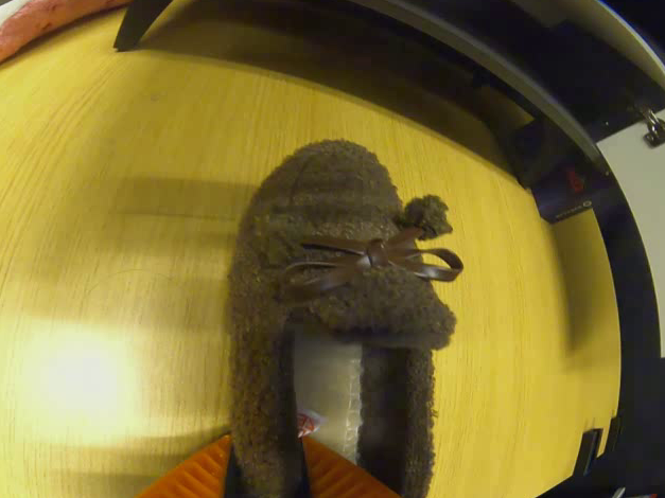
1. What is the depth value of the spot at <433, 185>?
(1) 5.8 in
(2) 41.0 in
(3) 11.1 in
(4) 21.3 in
3
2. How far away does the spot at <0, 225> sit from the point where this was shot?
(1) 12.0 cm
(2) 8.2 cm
1
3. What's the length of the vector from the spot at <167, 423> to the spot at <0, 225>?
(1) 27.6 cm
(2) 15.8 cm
2
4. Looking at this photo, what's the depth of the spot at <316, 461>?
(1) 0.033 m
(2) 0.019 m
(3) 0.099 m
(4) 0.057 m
3
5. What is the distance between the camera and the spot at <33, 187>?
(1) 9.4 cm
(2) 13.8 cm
2
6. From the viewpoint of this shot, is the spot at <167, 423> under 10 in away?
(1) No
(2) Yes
2
